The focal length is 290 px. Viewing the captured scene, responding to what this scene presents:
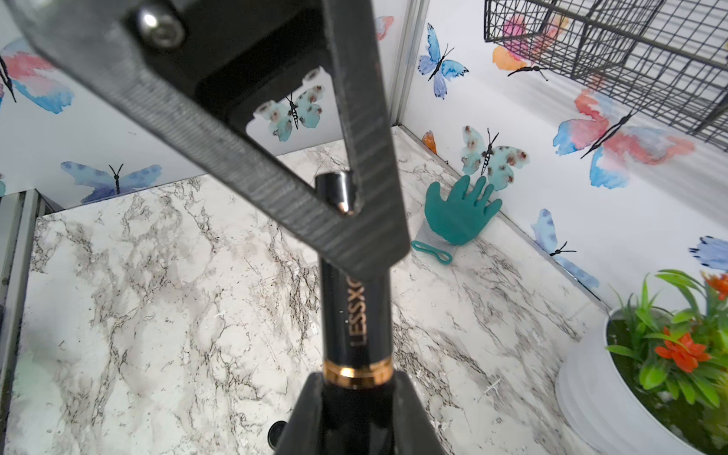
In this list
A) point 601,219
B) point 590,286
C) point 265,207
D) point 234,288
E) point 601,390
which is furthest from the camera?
point 590,286

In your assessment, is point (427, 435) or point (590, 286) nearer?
point (427, 435)

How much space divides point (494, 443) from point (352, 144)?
1.241ft

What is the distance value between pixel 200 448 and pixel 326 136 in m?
0.591

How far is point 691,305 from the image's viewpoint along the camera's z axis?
0.259 m

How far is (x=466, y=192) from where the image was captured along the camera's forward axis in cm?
58.0

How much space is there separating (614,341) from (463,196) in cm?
31.8

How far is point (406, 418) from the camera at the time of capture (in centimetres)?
6.6

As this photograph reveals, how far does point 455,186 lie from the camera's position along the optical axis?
0.579 meters

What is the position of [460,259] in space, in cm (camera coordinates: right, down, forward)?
(15.6, 4.8, 48.2)

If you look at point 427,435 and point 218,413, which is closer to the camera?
point 427,435

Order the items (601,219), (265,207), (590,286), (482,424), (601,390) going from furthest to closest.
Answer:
1. (590,286)
2. (601,219)
3. (482,424)
4. (601,390)
5. (265,207)

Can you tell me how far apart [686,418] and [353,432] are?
379mm

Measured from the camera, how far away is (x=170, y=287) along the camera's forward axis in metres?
0.383

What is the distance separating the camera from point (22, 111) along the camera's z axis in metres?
0.391

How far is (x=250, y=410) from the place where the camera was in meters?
0.308

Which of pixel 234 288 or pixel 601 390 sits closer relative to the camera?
pixel 601 390

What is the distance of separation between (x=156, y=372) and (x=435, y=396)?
0.318 meters

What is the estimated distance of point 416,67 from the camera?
665 millimetres

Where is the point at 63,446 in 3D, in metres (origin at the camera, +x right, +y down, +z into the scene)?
(-0.290, 0.196, 0.268)

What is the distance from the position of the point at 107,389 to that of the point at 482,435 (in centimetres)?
40.9

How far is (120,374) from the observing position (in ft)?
1.021

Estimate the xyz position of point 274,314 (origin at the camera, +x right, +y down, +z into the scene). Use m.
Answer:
(-0.118, 0.106, 0.379)
